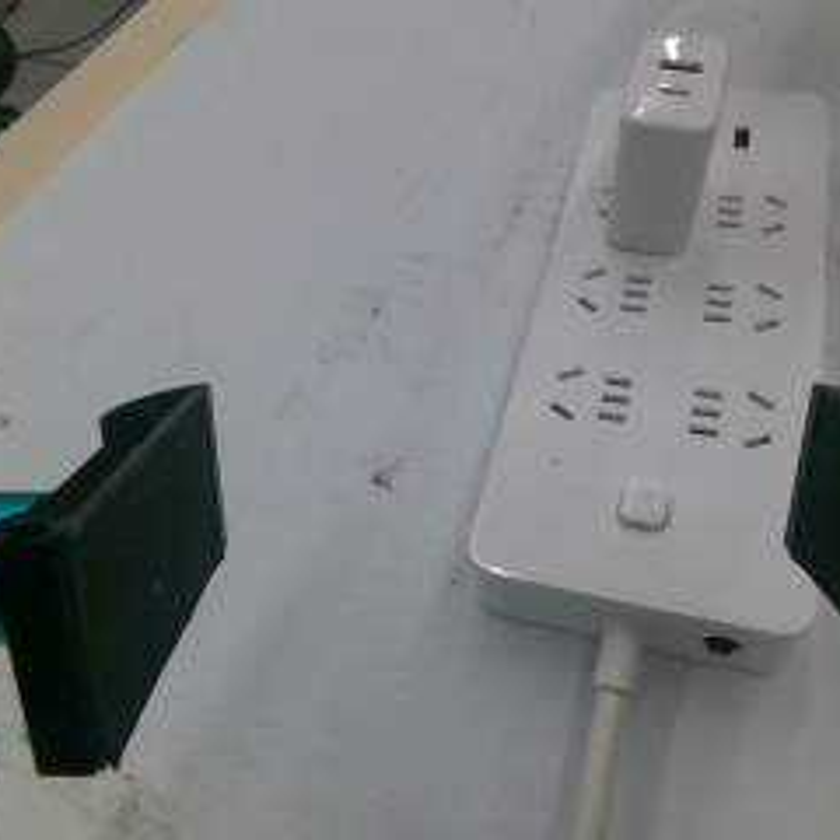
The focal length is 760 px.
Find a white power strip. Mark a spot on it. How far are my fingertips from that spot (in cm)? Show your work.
Where the fingertips would meet: at (502, 470), depth ~ 11.4 cm
White power strip: at (631, 523), depth ~ 19.5 cm
Ahead = object depth - fingertip depth = 19.5 - 11.4 = 8.1 cm
Right of the fingertips ~ 4.0 cm
Down from the fingertips ~ 1.9 cm
Distance = sqrt(ahead**2 + right**2 + down**2) = sqrt(8.1**2 + 4.0**2 + 1.9**2) = 9.2 cm
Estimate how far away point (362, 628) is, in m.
0.22
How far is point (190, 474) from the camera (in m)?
0.09
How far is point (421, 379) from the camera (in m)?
0.27
